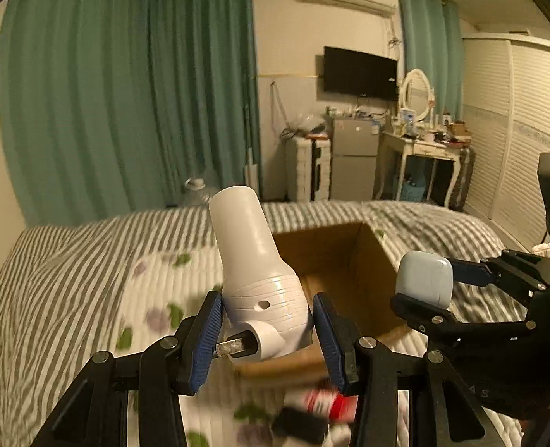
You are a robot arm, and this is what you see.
Operator: How long would a straight line from the white bulb-shaped lamp at (255, 266) to the point at (220, 276) be? (Unit: mm)
Robot: 324
Operator: How long would a straight line from the point at (166, 260) to the point at (189, 229) be? (Unit: mm)
Robot: 105
Operator: How long would a straight line from the point at (443, 250) to the point at (97, 115) be? (Unit: mm)
Robot: 1561
